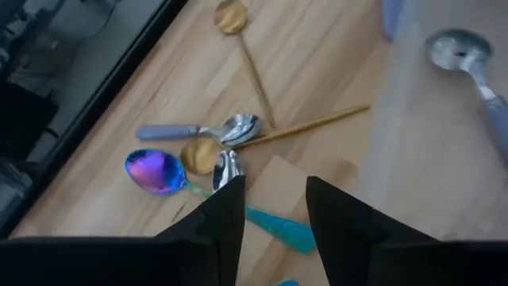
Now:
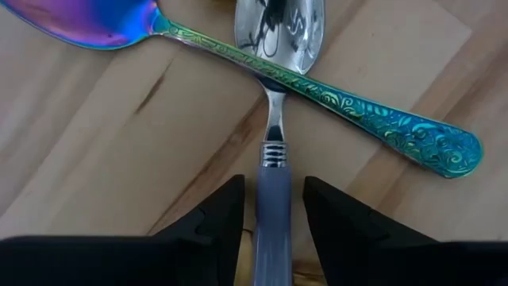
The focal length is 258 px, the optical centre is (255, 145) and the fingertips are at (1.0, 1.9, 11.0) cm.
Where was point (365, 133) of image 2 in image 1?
[264, 230]
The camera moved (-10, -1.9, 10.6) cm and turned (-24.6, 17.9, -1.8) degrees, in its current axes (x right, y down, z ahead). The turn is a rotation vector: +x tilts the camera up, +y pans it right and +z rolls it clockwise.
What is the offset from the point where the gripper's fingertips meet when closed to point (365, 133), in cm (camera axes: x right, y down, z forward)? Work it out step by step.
Same point in image 1: (264, 230)
Lens distortion: small
Without the rotation = (264, 230) rotated by (24.6, -17.9, 1.8) degrees = (181, 115)
Disparity in x = 181 - 365 = -184 px
Pixels from centre = 181 - 255 = -74 px
Depth = (focal length · move right - pixels from centre · move ahead) / disparity = (258 · (-10) - (-74) · 10.6) / (-184) = (-2580 - (-784.4)) / (-184) = -1795.6 / (-184) = 9.8 cm
Right of the camera = (x - centre x) · depth / focal length = (365 - 255) · 9.8 / 258 = 4.2 cm
Down from the camera = (y - centre y) · depth / focal length = (133 - 145) · 9.8 / 258 = -0.5 cm
Offset = (right, down, depth) - fingertips = (4.2, -0.5, 9.8) - (1.0, 1.9, 11.0) = (3.2, -2.4, -1.2) cm
Between the fingers? no
